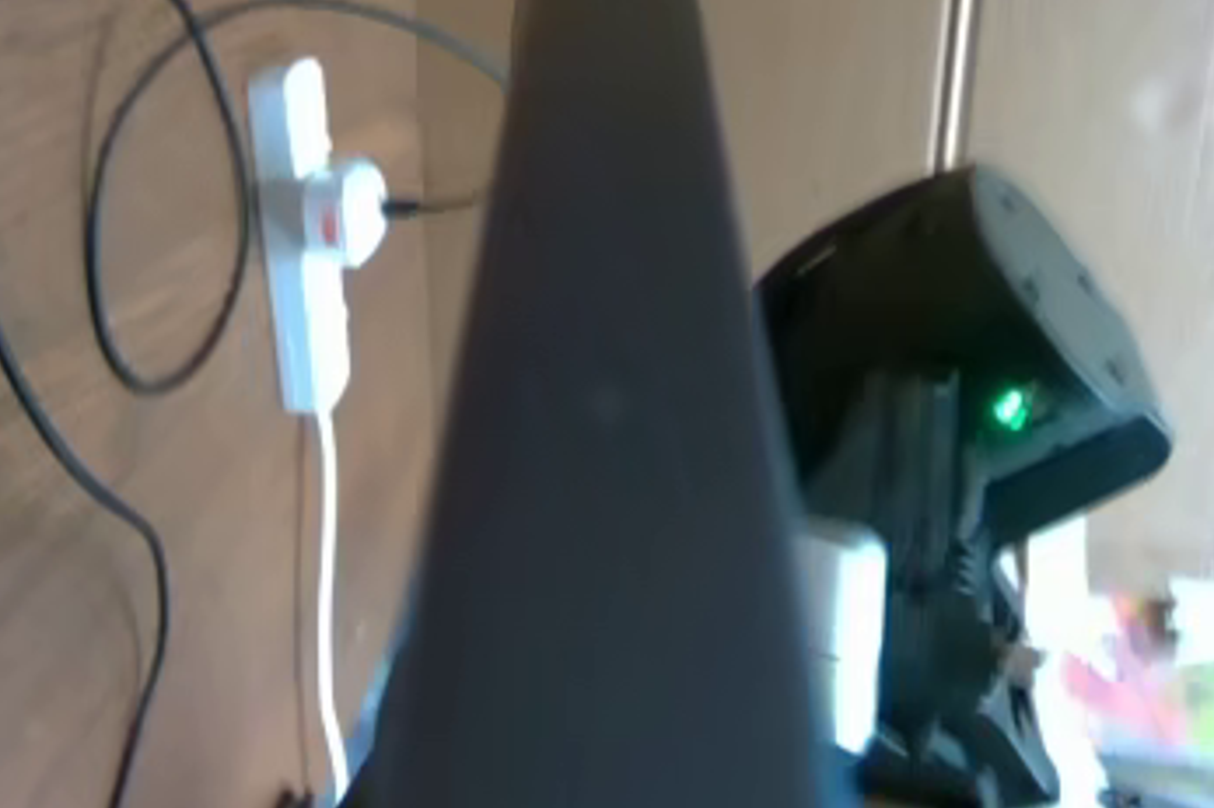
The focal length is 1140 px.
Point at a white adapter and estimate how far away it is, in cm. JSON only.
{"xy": [323, 194], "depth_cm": 62.3}
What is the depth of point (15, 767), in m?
0.419
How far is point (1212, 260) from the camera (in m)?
0.905
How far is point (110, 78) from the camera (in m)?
0.468
